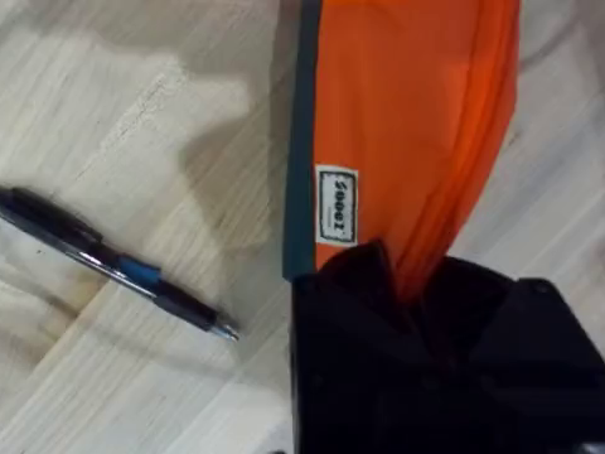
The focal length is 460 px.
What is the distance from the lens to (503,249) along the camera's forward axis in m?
0.28

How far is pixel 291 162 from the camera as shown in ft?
0.78

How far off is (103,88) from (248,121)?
2.75 inches

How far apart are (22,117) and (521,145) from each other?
0.26m

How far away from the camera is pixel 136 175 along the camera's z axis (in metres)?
0.23

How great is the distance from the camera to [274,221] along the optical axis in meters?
0.25

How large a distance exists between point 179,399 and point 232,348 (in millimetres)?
44

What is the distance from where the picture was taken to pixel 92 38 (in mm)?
207

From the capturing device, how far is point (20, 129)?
0.21m

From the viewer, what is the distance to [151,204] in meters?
0.23

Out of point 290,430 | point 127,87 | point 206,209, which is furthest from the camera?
point 290,430

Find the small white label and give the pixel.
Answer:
(337, 203)

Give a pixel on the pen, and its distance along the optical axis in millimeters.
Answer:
[101,257], 229 millimeters

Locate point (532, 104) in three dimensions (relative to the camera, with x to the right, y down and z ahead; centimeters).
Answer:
(12.8, -6.9, 26.3)

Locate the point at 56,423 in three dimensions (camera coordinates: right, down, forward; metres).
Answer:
(-0.139, 0.111, 0.253)

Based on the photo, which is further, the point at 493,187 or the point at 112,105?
the point at 493,187

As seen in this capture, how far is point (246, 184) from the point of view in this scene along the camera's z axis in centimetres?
24.0

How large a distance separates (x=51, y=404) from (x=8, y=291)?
0.07 meters
